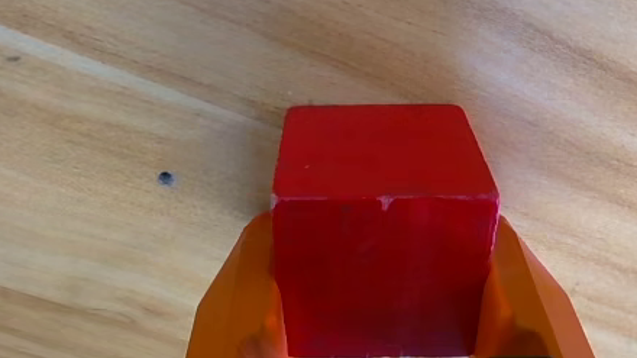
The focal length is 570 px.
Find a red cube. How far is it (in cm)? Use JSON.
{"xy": [385, 200], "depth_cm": 10.0}
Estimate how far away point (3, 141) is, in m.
0.138
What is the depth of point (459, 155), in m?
0.110
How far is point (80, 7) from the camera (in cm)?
12.0
